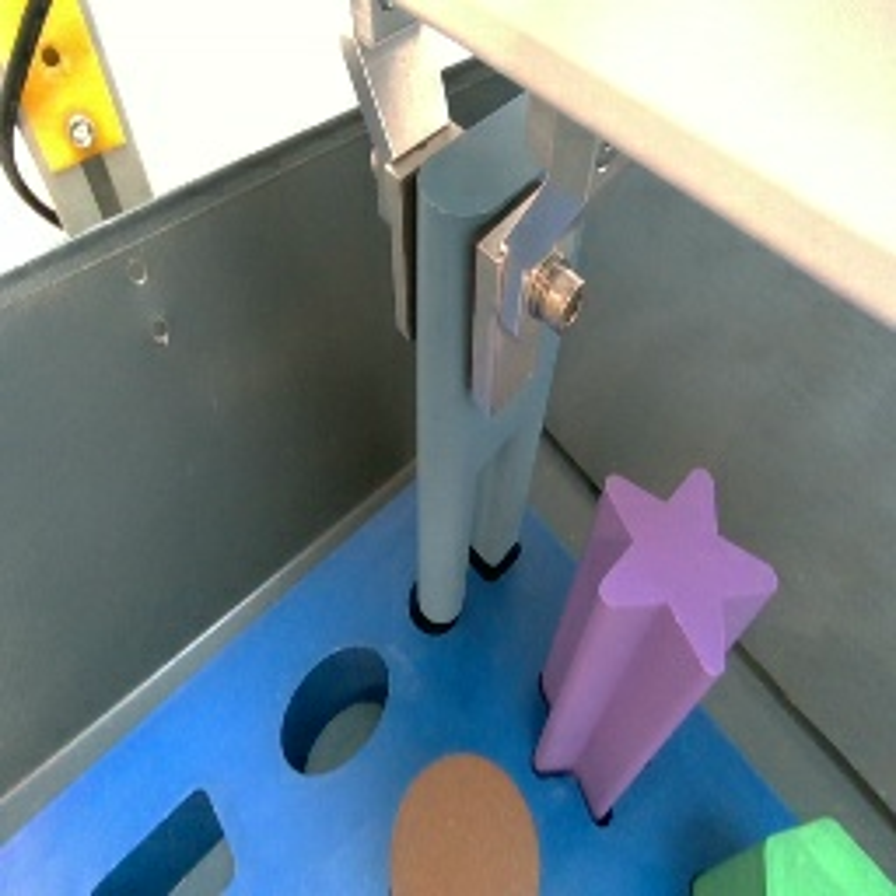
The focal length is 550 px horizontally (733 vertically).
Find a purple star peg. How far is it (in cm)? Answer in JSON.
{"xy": [659, 603], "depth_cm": 12.7}
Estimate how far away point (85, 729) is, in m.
0.252
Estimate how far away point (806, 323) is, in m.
0.262
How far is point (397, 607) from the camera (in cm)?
23.3
